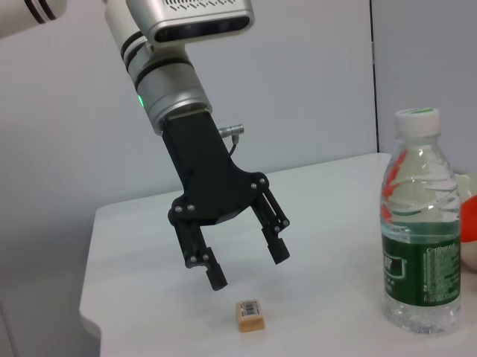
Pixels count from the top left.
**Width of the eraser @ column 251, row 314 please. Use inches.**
Approximately 0.9 in.

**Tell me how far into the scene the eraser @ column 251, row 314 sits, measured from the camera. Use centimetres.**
It's about 40.7 cm away.

